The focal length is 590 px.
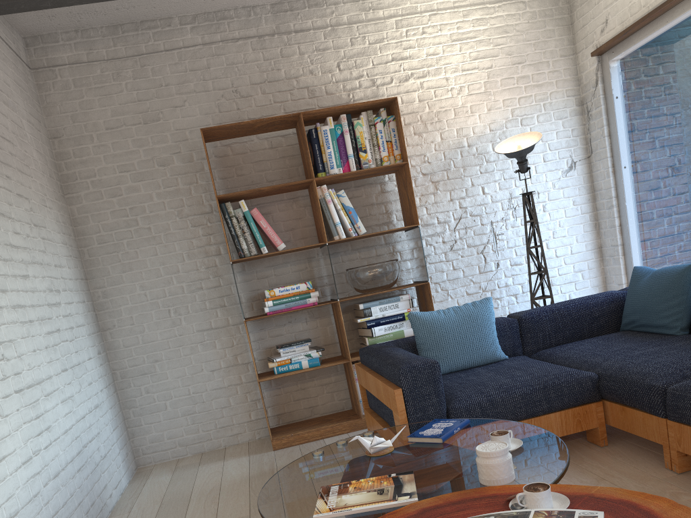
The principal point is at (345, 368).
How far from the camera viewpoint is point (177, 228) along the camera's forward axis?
4200 millimetres

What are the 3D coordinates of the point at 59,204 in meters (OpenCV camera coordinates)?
(-1.88, -1.08, 3.88)

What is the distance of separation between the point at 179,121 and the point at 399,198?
1.66 metres

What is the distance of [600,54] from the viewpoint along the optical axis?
169 inches

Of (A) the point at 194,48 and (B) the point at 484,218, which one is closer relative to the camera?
(A) the point at 194,48

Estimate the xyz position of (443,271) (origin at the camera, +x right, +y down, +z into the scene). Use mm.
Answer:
(762, -754, 4564)

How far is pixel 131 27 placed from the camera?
3.98m

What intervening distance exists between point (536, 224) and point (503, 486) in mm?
3058

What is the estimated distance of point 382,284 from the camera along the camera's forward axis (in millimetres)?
4133

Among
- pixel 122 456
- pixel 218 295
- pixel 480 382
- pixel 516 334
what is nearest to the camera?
pixel 480 382

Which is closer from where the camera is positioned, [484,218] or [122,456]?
[122,456]

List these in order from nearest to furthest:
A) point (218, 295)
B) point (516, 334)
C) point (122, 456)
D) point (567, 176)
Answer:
point (516, 334) < point (122, 456) < point (218, 295) < point (567, 176)

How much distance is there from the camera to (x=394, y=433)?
98.2 inches

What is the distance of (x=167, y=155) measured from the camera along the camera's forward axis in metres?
4.13

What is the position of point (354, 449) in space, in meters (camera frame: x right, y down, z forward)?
(0.04, 0.33, 2.38)

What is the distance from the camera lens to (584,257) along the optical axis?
4745 mm

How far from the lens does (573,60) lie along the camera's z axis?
4.52 metres

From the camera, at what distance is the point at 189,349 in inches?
170

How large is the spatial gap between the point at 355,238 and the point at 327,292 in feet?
1.66

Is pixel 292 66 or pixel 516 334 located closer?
pixel 516 334

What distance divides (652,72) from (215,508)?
3.96 metres

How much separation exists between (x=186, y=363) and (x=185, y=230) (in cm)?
96

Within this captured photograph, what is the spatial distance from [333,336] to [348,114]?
1.56m
